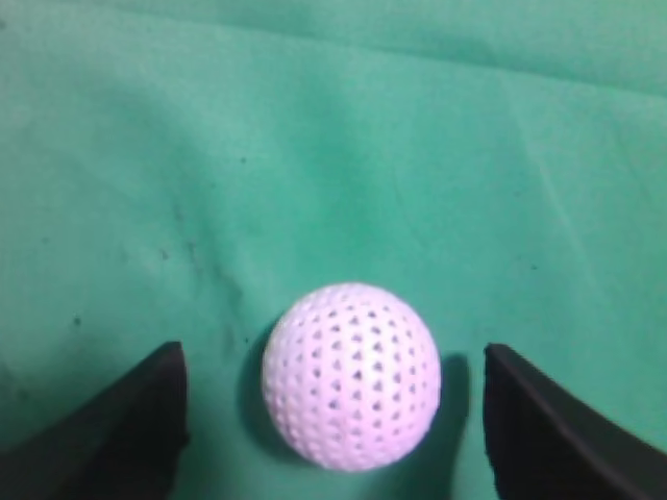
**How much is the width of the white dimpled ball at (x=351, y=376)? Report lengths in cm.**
4.0 centimeters

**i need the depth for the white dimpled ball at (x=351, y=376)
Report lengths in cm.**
10.2 centimeters

